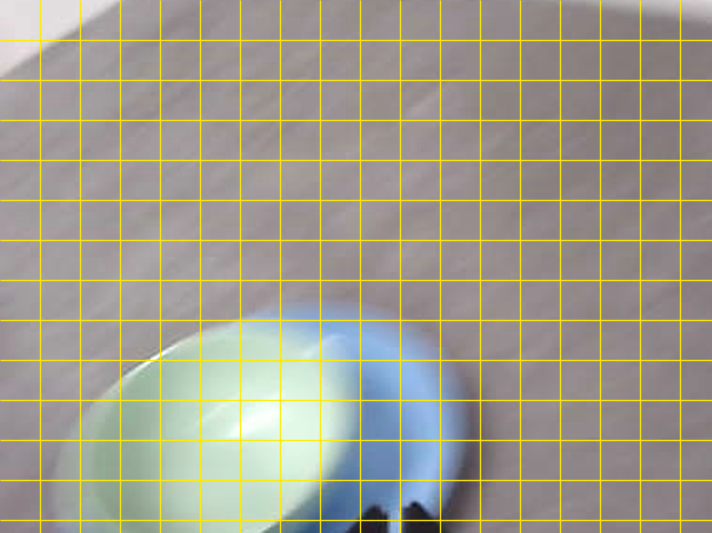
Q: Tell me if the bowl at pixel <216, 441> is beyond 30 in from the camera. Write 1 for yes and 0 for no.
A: 0
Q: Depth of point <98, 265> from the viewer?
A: It's 24.6 in away.
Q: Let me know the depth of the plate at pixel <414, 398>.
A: Roughly 18.3 in.
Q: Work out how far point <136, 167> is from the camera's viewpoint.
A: Roughly 28.0 in from the viewpoint.
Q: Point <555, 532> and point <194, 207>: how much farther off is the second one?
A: 10.2 in behind.
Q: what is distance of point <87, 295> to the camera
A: 23.7 in, roughly.
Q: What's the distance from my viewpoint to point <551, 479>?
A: Maybe 16.6 in.
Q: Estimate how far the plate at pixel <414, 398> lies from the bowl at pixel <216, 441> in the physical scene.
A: Straight line: 4.4 in.
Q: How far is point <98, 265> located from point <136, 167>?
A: Best guess: 4.7 in.
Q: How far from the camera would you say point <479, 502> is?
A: That's 16.5 in.
